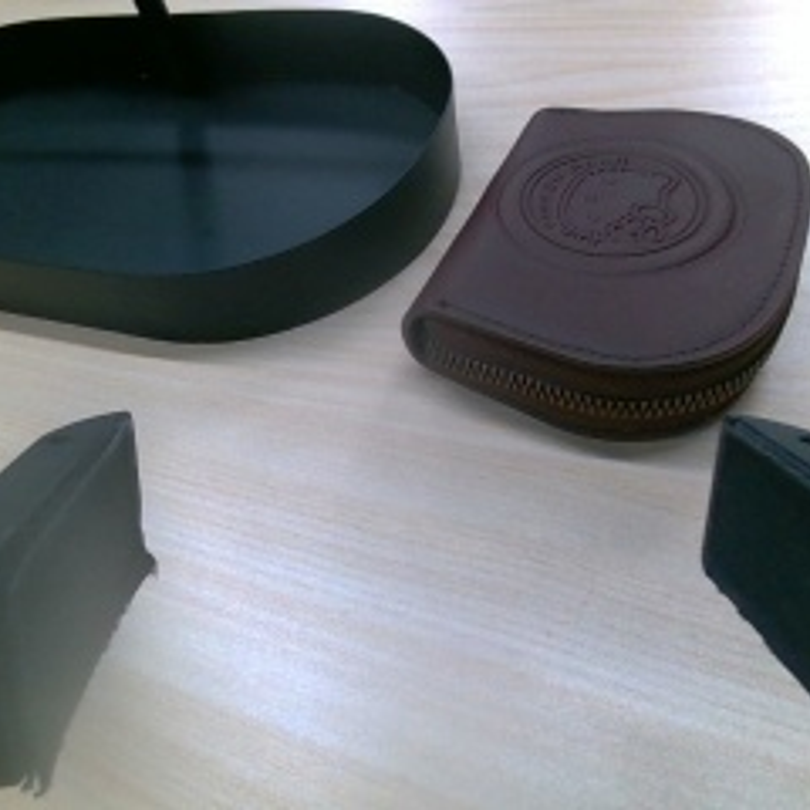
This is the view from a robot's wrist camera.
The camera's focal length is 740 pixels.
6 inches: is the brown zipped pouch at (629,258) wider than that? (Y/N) N
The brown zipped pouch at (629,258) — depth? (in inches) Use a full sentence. The range from the camera to the brown zipped pouch at (629,258) is 7.2 inches.
